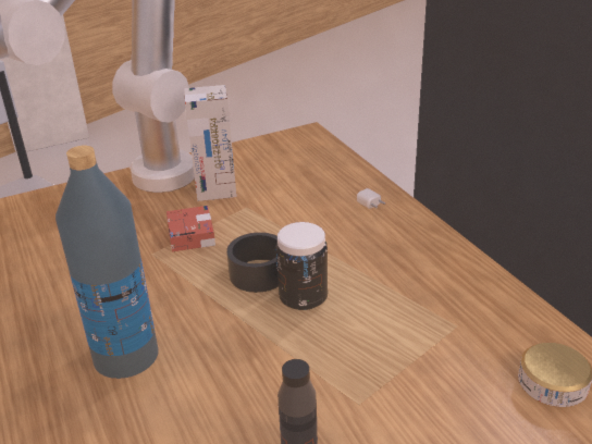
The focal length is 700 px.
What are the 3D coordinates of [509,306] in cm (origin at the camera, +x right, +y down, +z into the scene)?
(31.0, 12.3, 101.7)

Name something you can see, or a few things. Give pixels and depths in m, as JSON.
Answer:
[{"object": "jar", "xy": [301, 266], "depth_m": 0.974}, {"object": "bottle", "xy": [106, 269], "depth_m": 0.829}, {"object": "can", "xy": [555, 374], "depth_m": 0.853}, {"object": "box", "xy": [210, 142], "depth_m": 1.238}]

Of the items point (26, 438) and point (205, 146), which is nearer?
point (26, 438)

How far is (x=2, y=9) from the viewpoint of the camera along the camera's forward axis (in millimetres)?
1007

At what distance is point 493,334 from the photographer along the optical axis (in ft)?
3.175

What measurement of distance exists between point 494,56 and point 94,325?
959mm

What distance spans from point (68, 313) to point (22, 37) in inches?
16.02

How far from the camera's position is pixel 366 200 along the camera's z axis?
124.5 cm

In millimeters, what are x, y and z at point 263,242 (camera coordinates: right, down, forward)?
(-51, 32, 1115)

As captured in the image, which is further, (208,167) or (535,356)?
(208,167)

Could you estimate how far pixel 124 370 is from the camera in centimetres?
91.6

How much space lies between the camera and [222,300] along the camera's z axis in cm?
105.0

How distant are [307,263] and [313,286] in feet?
0.143

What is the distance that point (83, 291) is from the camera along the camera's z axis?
33.44 inches

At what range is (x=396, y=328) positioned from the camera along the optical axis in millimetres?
985

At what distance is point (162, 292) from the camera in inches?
42.25

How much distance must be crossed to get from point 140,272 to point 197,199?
43.2cm

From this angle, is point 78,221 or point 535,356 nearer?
point 78,221
